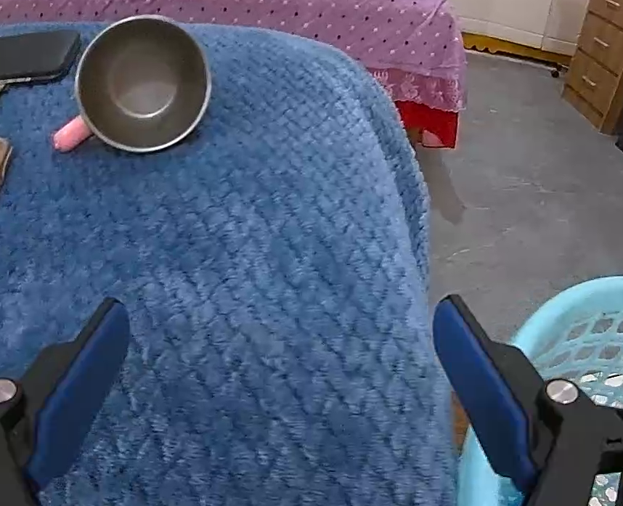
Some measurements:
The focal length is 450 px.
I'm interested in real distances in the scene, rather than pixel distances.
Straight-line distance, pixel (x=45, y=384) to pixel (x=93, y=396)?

I get 15 mm.

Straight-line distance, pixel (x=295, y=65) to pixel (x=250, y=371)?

I get 267 mm.

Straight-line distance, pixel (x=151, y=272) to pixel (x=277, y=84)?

I get 194 mm.

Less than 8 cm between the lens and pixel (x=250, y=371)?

No.

